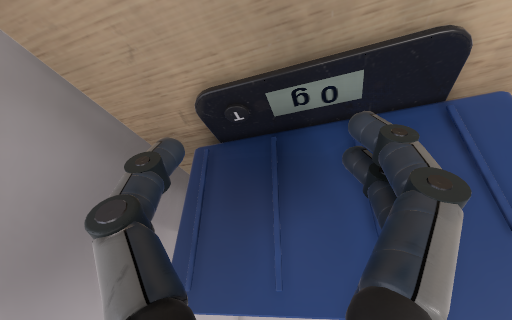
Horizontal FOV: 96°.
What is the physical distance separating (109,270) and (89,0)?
0.136 m

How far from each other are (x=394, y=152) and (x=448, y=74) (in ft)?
0.325

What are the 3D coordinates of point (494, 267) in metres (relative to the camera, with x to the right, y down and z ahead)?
(0.110, 0.049, 0.106)

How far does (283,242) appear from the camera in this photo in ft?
0.463

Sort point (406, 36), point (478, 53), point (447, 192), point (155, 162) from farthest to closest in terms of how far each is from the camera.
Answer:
1. point (478, 53)
2. point (406, 36)
3. point (155, 162)
4. point (447, 192)

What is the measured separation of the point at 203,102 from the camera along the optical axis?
0.160 m

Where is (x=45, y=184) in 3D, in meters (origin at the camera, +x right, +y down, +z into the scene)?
(-0.212, 0.025, 0.233)

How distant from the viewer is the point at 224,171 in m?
0.183

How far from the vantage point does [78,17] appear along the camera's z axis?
12.8 cm

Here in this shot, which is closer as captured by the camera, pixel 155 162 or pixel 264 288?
pixel 155 162

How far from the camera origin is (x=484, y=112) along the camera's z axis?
0.467 feet

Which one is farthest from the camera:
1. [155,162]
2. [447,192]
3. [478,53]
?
[478,53]

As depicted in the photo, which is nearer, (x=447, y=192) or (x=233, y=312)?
(x=447, y=192)

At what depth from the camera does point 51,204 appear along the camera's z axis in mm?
235

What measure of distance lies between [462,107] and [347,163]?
0.326 ft

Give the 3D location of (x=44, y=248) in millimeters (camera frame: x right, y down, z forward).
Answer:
(-205, 86, 224)

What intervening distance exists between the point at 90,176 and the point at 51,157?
0.149 feet

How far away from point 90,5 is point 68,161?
199 mm

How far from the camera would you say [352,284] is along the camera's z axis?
0.120m

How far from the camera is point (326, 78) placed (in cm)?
14.1

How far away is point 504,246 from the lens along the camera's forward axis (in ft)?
0.357

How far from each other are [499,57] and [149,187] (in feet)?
0.720

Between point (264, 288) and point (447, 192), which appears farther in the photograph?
point (264, 288)
